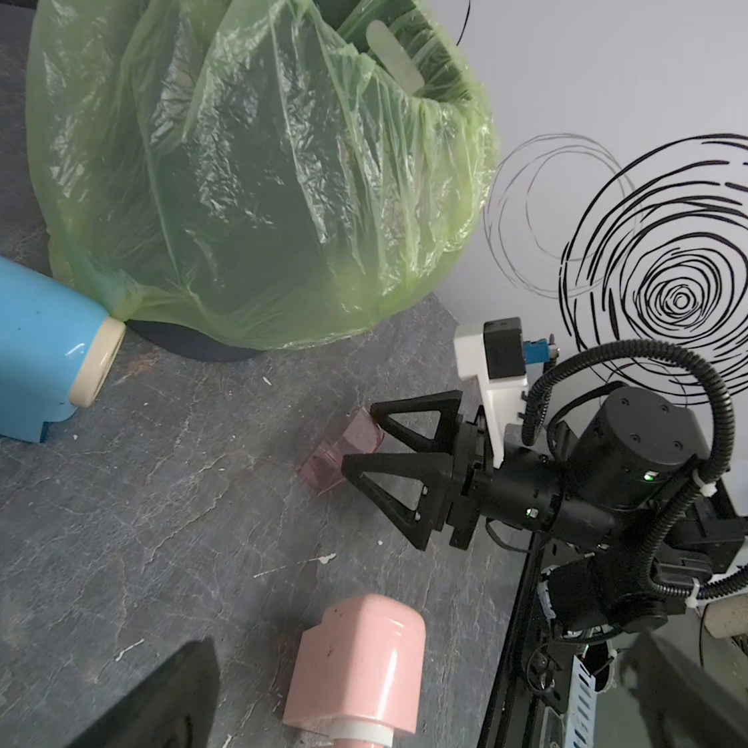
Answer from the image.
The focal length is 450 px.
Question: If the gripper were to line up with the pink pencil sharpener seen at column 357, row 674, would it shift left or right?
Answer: Left.

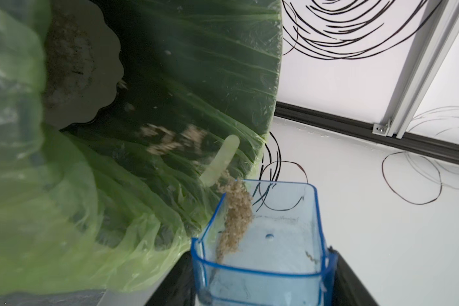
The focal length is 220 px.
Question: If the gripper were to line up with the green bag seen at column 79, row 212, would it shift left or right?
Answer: Left.

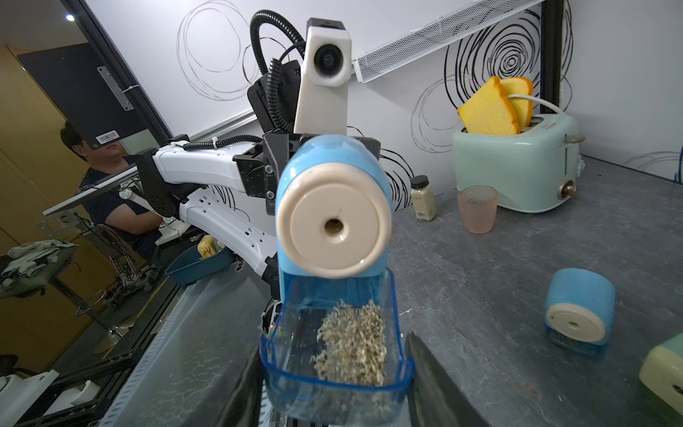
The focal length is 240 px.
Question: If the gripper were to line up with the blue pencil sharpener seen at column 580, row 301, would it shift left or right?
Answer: Right.

